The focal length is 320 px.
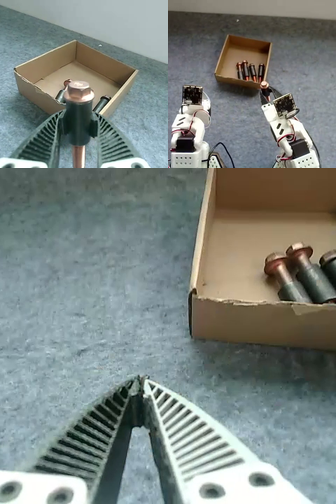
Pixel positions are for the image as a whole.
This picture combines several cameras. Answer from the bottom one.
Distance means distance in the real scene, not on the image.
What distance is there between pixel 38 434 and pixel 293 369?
0.166m

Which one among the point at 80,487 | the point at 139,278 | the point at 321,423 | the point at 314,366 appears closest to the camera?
the point at 80,487

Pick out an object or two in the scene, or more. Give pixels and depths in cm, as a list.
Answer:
- box (243, 318): 19.1 cm

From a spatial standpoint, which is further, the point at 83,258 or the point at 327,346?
the point at 83,258

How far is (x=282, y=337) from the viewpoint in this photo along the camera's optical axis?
0.204 meters

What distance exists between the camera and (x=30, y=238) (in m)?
0.308

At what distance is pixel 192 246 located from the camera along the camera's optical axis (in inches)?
11.10

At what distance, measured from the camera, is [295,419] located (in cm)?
18.8

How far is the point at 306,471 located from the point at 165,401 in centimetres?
10.4

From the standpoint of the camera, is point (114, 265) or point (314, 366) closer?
point (314, 366)

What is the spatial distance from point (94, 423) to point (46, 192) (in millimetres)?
335

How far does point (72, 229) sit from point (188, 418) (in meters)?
0.265

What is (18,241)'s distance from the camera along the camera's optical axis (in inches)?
12.10

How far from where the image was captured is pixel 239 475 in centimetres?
7.7

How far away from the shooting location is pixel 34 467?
8.2 cm

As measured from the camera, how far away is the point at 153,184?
340 mm

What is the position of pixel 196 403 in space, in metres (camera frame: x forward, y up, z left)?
(0.198, -0.042, -0.018)

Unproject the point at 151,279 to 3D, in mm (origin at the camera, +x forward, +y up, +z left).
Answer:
(262, 47, 14)
